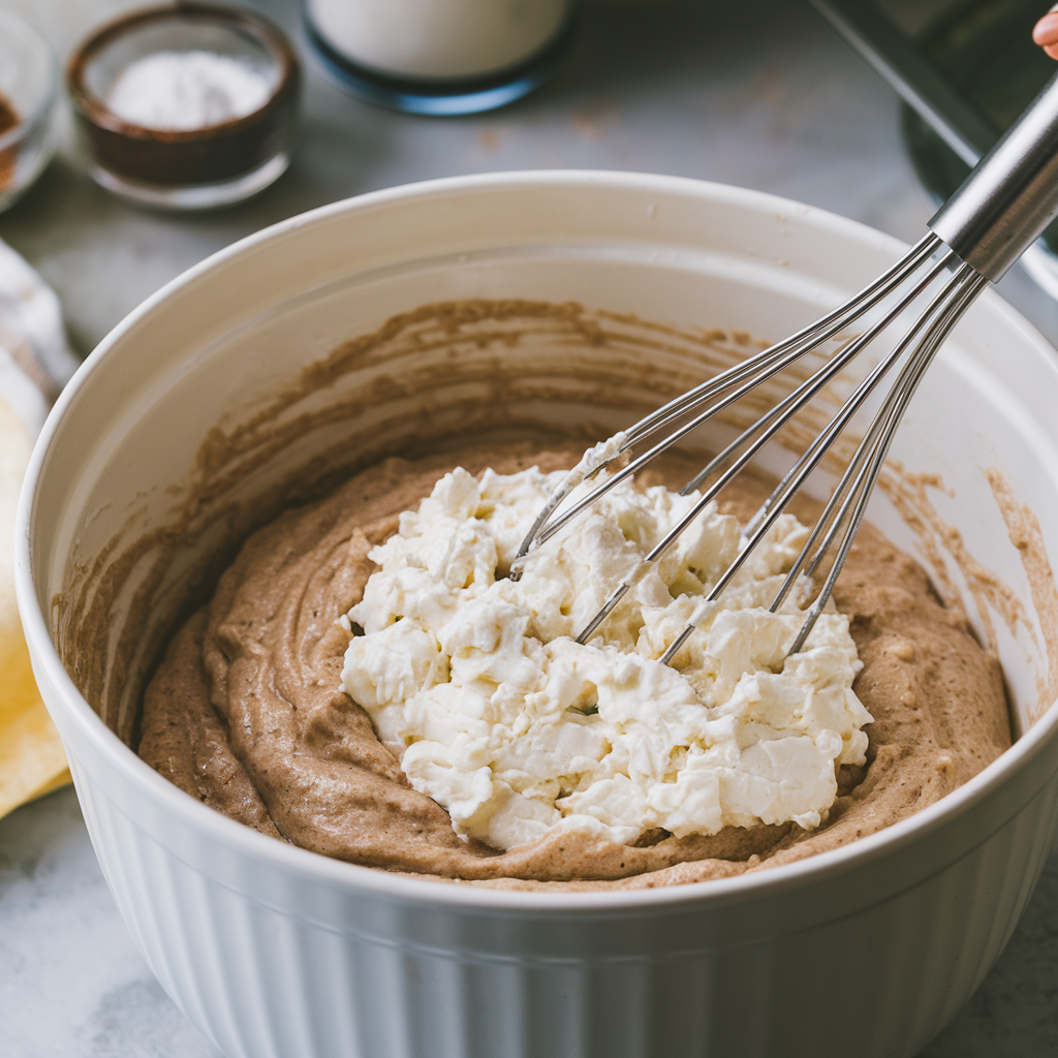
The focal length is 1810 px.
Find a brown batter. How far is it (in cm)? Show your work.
Pixel: (362, 799)
Endpoints: (152, 691), (1009, 729)
Span in the image = √((1009 - 152)² + (729 - 691)²) = 858 px
Actual span ≈ 20.2 cm
Distance = focal length × actual span / span in the image = 1810 × 20.2 / 858 = 42.6 cm
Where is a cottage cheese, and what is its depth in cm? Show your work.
Pixel: (605, 693)
Endpoints: (351, 613), (864, 736)
Span in the image = √((864 - 351)² + (736 - 613)²) = 528 px
Actual span ≈ 11.9 cm
Distance = focal length × actual span / span in the image = 1810 × 11.9 / 528 = 40.8 cm
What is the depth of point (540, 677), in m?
0.408
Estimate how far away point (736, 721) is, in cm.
39.5
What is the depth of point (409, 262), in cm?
47.1
